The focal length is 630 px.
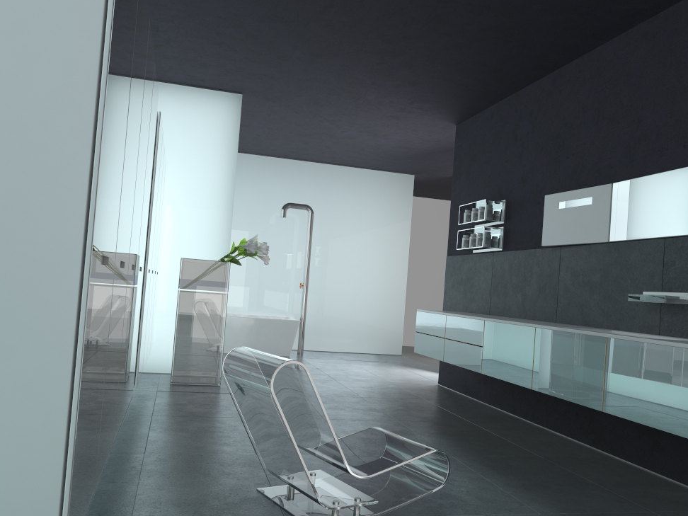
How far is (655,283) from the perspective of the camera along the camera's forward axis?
16.6ft

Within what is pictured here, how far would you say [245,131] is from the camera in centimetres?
1056

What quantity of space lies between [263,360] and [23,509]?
5.33 feet

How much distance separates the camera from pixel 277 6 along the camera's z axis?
5774 millimetres

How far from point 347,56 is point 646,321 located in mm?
4039

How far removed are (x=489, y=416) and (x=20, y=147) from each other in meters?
5.96

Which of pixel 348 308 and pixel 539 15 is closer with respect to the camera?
pixel 539 15

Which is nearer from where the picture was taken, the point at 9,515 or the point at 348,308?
the point at 9,515

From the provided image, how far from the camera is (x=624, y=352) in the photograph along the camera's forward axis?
4289 mm

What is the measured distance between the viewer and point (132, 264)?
136 inches

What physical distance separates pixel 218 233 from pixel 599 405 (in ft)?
17.6

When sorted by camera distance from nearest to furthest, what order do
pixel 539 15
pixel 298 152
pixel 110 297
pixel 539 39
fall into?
pixel 110 297
pixel 539 15
pixel 539 39
pixel 298 152

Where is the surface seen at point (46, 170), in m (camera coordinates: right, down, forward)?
(-0.86, -0.25, 1.83)

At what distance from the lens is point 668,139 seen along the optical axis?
16.7 ft

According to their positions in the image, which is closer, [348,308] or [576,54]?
[576,54]

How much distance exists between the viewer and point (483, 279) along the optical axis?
7.93m

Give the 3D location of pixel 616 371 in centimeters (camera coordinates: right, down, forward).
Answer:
(189, 79, 435)

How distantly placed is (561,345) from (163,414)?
3540mm

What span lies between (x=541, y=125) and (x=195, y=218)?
443cm

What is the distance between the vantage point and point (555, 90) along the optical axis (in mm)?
6762

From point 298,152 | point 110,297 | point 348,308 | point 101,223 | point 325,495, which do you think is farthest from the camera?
point 348,308

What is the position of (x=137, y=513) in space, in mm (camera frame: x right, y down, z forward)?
(-1084, 1342, 3272)

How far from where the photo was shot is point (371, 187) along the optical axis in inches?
508
